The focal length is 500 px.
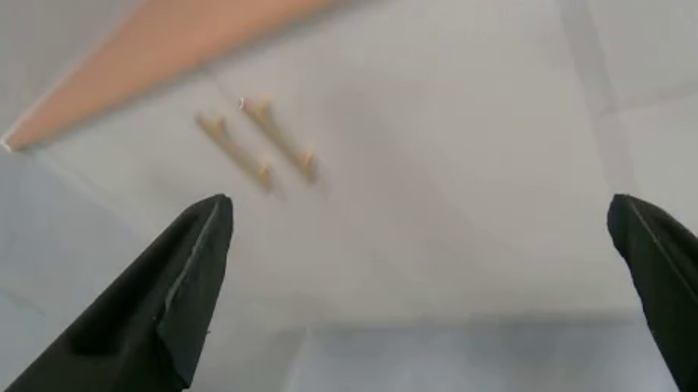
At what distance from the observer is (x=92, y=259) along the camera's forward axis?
87.0 centimetres

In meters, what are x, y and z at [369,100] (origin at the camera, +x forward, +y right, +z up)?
(0.523, 0.022, 0.098)

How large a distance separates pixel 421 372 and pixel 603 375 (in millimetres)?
345

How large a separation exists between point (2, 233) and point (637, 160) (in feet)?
2.843

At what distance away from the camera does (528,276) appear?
0.686 metres

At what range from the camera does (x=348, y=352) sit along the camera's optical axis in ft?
3.656

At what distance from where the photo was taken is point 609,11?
390 mm

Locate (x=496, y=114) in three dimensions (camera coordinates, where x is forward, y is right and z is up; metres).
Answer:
(0.494, 0.148, 0.081)

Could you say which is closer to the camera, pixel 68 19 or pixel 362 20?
pixel 362 20

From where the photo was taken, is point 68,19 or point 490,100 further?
point 68,19

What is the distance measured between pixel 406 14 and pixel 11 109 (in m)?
0.681

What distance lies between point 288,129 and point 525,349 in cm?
61.4

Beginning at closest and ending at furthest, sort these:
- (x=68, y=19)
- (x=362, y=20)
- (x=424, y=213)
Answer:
(x=362, y=20) < (x=424, y=213) < (x=68, y=19)

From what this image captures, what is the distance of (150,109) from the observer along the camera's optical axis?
622mm

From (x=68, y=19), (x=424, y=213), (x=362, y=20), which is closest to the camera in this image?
(x=362, y=20)

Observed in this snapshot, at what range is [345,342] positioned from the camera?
113.4cm

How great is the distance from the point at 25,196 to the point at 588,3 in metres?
0.822

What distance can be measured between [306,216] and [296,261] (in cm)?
13.0

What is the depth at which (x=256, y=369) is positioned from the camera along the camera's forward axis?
111.8cm

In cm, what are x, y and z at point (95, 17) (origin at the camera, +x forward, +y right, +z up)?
(93.3, -44.7, 31.5)

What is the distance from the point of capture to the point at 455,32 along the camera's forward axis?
0.441 m

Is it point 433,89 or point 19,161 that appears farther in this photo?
point 19,161

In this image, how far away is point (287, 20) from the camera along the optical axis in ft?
1.540
